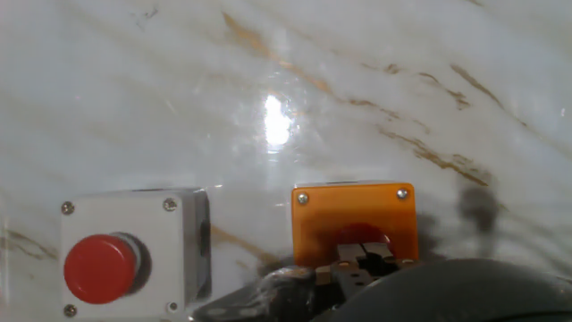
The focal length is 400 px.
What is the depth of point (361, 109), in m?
0.299
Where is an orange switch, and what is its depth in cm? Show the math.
Pixel: (334, 207)
Edges: (293, 227), (415, 219)
Size in pixels = √((415 - 293)² + (227 - 219)²) = 122 px
Real size ≈ 7.1 cm
Depth = focal length × real size / size in pixels = 400 × 7.1 / 122 = 23.3 cm
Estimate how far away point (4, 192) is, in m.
0.299
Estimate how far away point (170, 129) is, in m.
0.299
